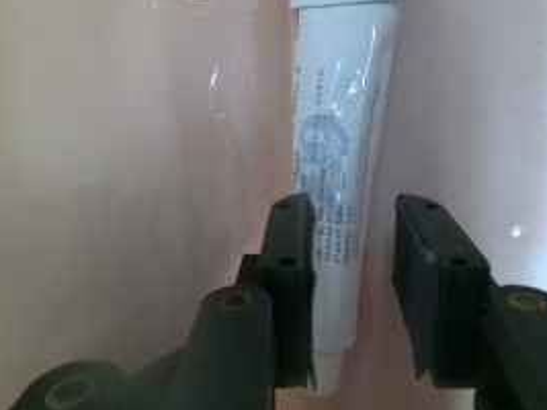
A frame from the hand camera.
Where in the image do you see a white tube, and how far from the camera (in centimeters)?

x=343, y=113, 12.4 cm

